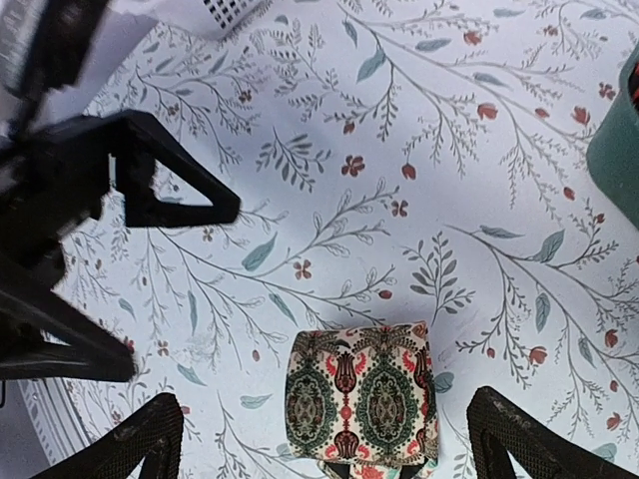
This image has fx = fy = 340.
Next: pixel [558, 249] or pixel [440, 32], which is closer to the camera? pixel [558, 249]
Of pixel [243, 443] and pixel [37, 348], which is a longer way from the camera? pixel [243, 443]
Compare pixel [557, 93] with pixel [335, 384]: which one is closer to the camera? pixel [335, 384]
For this image, determine the depth of pixel [283, 170]. 251 millimetres
